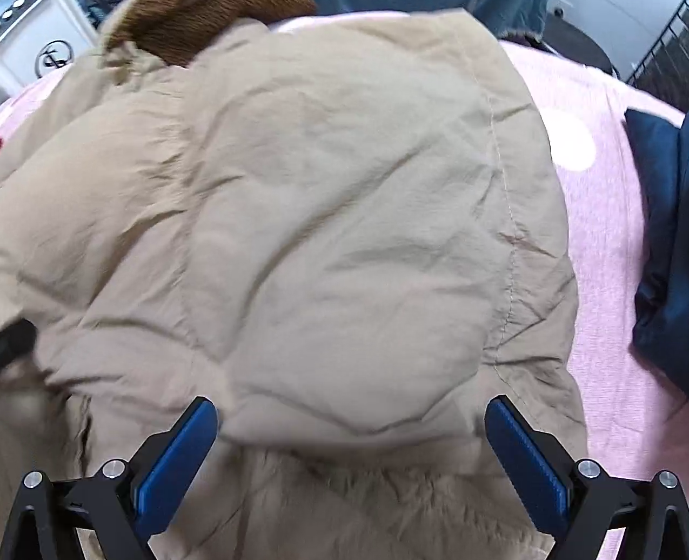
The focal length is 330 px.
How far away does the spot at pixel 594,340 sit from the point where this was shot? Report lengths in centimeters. I'd estimate 18.8 centimetres.
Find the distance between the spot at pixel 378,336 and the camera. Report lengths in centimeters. I'd estimate 10.9 centimetres.
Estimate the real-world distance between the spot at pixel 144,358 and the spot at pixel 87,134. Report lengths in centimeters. Around 12.3 centimetres, point to point.
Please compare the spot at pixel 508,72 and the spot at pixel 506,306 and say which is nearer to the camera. The spot at pixel 506,306 is nearer the lens.
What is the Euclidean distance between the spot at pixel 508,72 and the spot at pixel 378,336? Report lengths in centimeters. roughly 16.1 centimetres
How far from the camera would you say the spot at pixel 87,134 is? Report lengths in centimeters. 12.7 centimetres from the camera.
